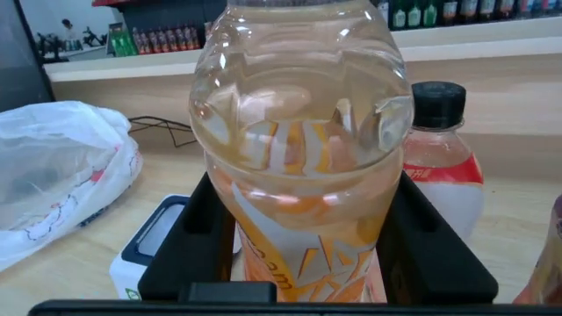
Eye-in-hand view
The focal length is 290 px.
does the point at x=60, y=209 sit further than 90 cm away from the lens
Reply YES or NO.
NO.
Which has more distance from the camera: the point at x=97, y=126 or the point at x=105, y=206? Use a full sentence.
For the point at x=105, y=206 versus the point at x=97, y=126, the deeper object is the point at x=97, y=126.
Camera distance of the point at x=43, y=140 in cm? Use a full sentence.
Relative to the camera, the point at x=43, y=140 sits at a depth of 53.6 cm.
Along the viewing direction, how far away is the point at x=499, y=255 in cm? Use a full sentence.
Seen from the camera, the point at x=499, y=255 lies at a depth of 29.5 cm.
Let me know the depth of the point at x=83, y=164. Measure in cm. Use a full sentence.
The point at x=83, y=164 has a depth from the camera of 59.7 cm.
From the camera, how far is the point at x=66, y=157 in cm? Use a full sentence.
The distance from the camera to the point at x=66, y=157 is 58.5 cm.
